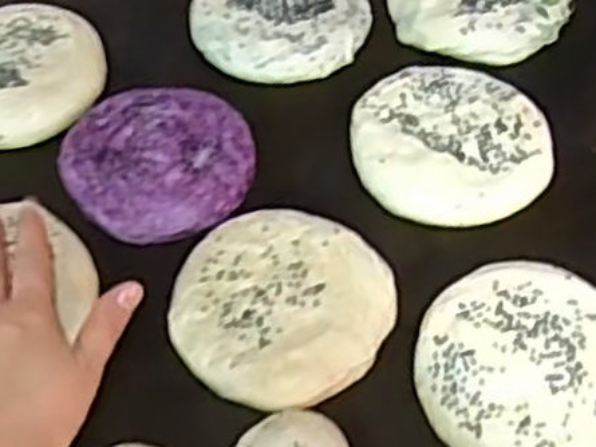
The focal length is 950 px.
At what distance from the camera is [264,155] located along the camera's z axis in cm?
61.7

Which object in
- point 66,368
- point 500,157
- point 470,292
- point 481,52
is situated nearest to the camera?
point 66,368

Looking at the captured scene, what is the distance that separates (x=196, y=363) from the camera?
0.52 m

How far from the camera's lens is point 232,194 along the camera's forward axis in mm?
585

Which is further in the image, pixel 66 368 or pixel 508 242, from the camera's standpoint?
pixel 508 242

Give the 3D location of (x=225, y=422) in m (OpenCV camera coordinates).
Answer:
(-0.039, 0.107, 0.513)

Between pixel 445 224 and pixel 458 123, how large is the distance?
7.0 cm

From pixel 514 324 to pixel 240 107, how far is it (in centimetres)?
24.1

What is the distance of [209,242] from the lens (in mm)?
559

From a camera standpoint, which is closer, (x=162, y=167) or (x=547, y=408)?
(x=547, y=408)

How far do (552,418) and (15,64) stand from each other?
1.343 feet

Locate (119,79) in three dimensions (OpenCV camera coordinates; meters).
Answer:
(-0.124, -0.100, 0.663)

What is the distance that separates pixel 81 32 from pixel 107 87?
46 millimetres

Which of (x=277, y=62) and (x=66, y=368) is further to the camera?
(x=277, y=62)

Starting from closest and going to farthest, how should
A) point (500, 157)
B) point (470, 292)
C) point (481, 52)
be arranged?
1. point (470, 292)
2. point (500, 157)
3. point (481, 52)

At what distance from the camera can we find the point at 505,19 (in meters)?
0.65

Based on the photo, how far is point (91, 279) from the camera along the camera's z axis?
55.6cm

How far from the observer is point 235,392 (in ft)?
1.67

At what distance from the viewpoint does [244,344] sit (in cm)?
51.7

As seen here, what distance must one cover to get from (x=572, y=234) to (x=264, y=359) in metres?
0.20

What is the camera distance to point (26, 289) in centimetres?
50.3

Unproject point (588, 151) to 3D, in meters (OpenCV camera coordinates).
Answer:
(0.185, -0.046, 0.610)

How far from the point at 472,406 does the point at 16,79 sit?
14.32 inches
